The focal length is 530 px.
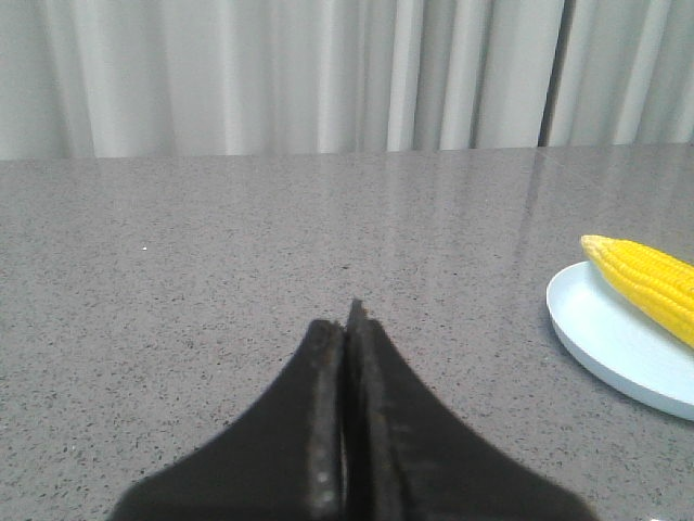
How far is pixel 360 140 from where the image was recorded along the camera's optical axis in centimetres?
81.6

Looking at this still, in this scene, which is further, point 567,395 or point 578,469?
point 567,395

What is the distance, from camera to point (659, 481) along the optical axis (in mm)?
283

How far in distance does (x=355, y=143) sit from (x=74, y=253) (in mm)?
445

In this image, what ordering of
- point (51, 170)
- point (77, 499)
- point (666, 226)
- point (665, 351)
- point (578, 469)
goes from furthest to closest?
point (51, 170)
point (666, 226)
point (665, 351)
point (578, 469)
point (77, 499)

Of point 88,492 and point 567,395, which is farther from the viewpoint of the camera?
point 567,395

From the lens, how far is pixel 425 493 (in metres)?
0.060

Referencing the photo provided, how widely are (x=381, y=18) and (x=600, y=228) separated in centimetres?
40.3

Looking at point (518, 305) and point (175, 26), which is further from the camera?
point (175, 26)

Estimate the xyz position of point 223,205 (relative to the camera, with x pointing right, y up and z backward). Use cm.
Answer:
(-14.0, 3.5, -60.0)

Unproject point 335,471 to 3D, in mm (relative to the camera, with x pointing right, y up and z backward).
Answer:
(-2, -29, -67)

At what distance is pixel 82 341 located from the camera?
1.232ft

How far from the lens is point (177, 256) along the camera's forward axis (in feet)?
1.604

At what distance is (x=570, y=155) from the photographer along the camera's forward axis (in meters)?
0.806

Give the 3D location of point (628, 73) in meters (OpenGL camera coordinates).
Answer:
(0.432, 0.252, -0.827)

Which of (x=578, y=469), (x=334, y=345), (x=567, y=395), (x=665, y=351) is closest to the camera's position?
(x=334, y=345)

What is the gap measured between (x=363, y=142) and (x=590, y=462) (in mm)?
598

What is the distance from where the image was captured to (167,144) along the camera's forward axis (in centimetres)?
75.9

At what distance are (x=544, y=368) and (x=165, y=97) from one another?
1.981 feet

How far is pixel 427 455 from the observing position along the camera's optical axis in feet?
0.226

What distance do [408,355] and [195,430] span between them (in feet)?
0.481

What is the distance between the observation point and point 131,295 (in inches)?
16.91

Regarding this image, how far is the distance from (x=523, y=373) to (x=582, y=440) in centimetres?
5.8
